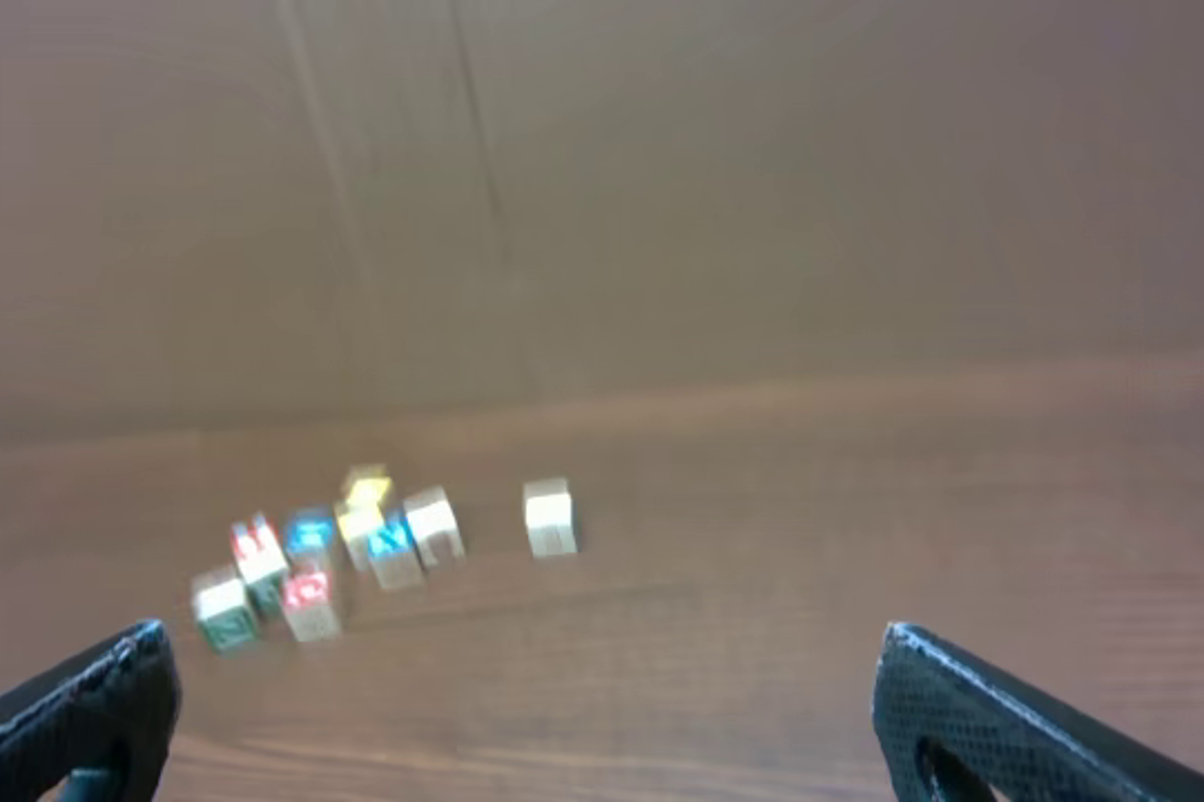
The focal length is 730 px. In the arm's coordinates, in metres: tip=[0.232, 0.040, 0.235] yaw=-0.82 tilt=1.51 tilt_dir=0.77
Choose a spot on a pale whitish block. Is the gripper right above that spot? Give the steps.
Pale whitish block: pixel (545, 526)
Where the gripper would land: below the image
Error right in the image ≈ -0.033 m
Error up in the image ≈ 0.312 m
Image right, in the arm's axes = (cos(yaw), sin(yaw)) = (cos(-0.82), sin(-0.82)) = (0.682, -0.731)
Image up, in the arm's axes = (-sin(yaw), cos(yaw)) = (0.731, 0.682)
Move = error right × image right + error up × image up = -0.033 × (0.682, -0.731) + 0.312 × (0.731, 0.682) = (0.206, 0.237) m
Target = tip + move = (0.232, 0.040) + (0.206, 0.237) = (0.438, 0.277) m
Distance to move = √(0.206² + 0.237²) = 0.314 m
Lined up (within 0.02 m)? 0.314 ≥ 0.02, so no
